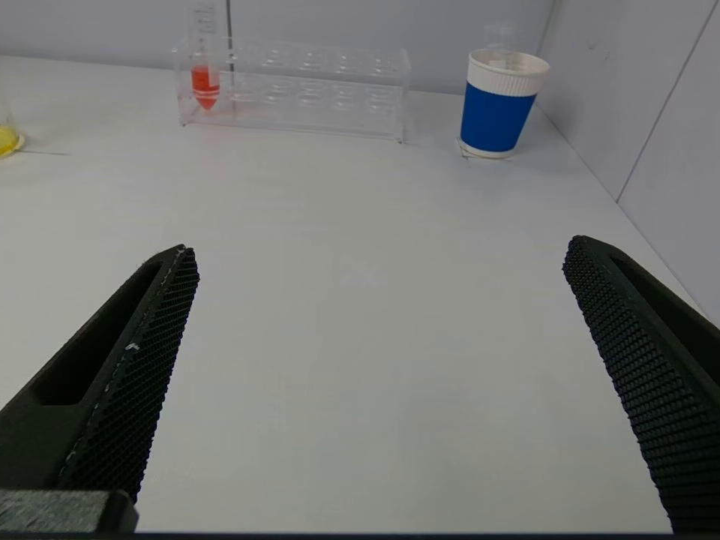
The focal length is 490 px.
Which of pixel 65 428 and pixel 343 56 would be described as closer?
pixel 65 428

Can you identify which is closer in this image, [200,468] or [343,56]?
[200,468]

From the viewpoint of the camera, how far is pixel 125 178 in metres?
0.41

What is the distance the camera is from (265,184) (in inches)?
16.77

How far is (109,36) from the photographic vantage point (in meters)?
0.63

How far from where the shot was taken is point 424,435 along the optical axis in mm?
245

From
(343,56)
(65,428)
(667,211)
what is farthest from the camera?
(343,56)

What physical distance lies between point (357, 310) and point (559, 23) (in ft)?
1.66

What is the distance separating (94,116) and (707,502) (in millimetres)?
581

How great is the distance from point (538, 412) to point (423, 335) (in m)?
0.08

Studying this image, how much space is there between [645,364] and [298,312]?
0.772 ft

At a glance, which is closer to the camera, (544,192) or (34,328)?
(34,328)

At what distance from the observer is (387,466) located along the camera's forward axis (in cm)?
23.0

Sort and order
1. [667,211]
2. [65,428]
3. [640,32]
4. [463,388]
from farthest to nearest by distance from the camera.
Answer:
[640,32] → [667,211] → [463,388] → [65,428]

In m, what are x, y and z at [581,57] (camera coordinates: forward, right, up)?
(0.550, 0.245, 0.236)

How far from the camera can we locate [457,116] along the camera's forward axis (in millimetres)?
603

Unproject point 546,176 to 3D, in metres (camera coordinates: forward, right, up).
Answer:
(0.493, 0.185, 0.093)

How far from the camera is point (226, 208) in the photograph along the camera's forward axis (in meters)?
0.39

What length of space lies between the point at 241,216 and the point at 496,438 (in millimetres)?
248

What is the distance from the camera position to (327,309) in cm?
31.1

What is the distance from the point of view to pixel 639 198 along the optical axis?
0.43 m

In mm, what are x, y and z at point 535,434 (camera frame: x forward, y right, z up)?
(252, 90, -85)
